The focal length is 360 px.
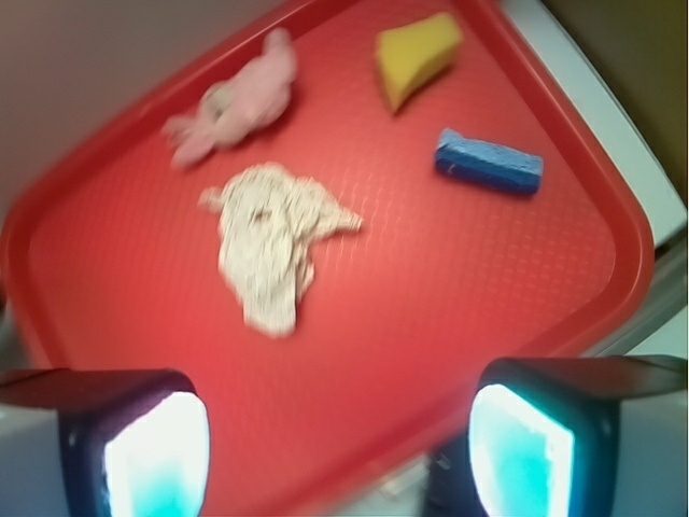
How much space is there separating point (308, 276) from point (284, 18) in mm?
179

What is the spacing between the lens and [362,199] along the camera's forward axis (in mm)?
237

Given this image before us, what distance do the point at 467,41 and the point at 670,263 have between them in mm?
208

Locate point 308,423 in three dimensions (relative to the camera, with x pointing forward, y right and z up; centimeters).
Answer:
(23.2, -1.2, -10.6)

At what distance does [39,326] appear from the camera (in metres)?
0.24

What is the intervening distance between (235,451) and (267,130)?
22.1 centimetres

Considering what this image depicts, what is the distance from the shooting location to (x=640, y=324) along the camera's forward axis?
219 millimetres

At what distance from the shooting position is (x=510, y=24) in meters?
0.23

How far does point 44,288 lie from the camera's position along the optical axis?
0.831 feet

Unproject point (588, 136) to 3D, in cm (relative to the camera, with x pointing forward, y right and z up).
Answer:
(21.5, 16.8, 8.2)

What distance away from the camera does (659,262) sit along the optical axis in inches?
8.73

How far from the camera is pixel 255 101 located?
8.71 inches

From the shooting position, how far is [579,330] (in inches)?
8.28

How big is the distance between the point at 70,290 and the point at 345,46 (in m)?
0.27
